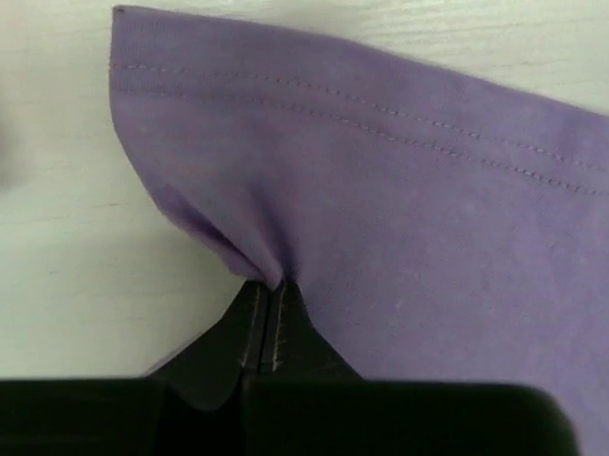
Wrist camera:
The range from the camera to the point at (388, 318) is 15.3 centimeters.
The range from the camera to the point at (53, 75) is 12.3 centimeters.
The camera depth at the point at (525, 86) is 12.7 centimeters.
In the real scene, the point at (53, 75) and the point at (133, 287) are separated by 6.0 centimeters, point to point.
The point at (164, 342) sits 15.5 centimeters from the camera.
The distance between the camera and the point at (580, 73) comes out to 12.6 centimeters.
Measured from the camera, the point at (227, 353) is 9.0 centimeters away.
